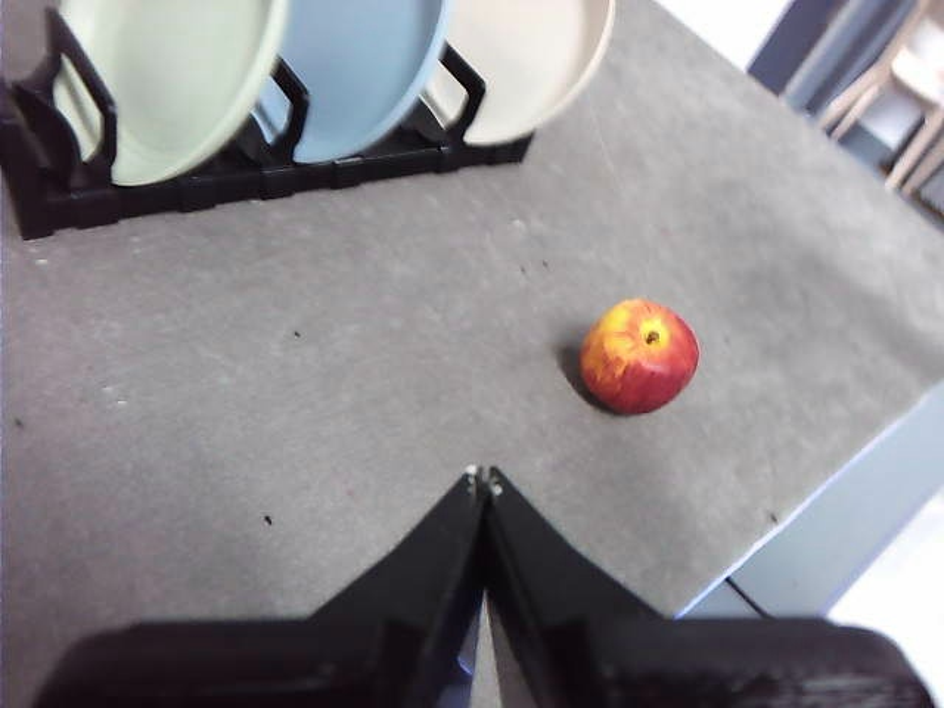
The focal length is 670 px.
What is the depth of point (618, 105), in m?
0.78
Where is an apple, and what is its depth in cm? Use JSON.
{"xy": [640, 350], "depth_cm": 42.1}
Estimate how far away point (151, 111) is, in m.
0.42
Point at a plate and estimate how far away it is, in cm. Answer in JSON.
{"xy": [185, 65], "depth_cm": 41.1}
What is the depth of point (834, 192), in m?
0.84
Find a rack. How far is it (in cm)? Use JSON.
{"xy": [61, 191], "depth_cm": 39.1}
